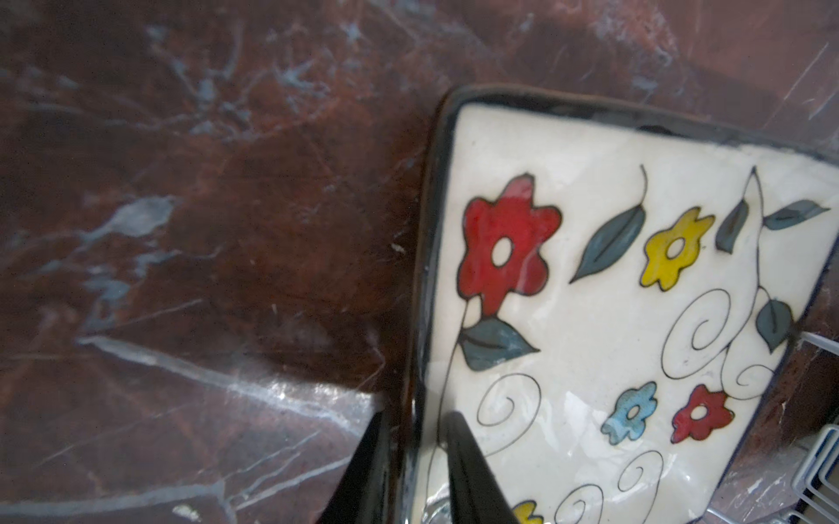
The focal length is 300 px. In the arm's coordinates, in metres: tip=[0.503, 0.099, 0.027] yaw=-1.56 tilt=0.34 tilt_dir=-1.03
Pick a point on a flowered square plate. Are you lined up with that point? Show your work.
Flowered square plate: pixel (627, 241)
Spot straight below the gripper: (415, 431)
Offset right in the picture ~ 0.080 m
Offset up in the picture ~ 0.052 m
Picture right, in the arm's axes = (cos(yaw), sin(yaw)) = (cos(-1.56), sin(-1.56)) = (0.011, -1.000)
Picture up, in the arm's axes = (-sin(yaw), cos(yaw)) = (1.000, 0.011)
Move = offset right * picture right + offset up * picture up = 0.080 * (0.011, -1.000) + 0.052 * (1.000, 0.011) = (0.053, -0.079) m
New position = tip + move = (0.503, 0.099) + (0.053, -0.079) = (0.556, 0.020) m
Distance to move = sqrt(0.053**2 + (-0.079)**2) = 0.095 m
Lined up (within 0.02 m)? 0.095 >= 0.02, so no
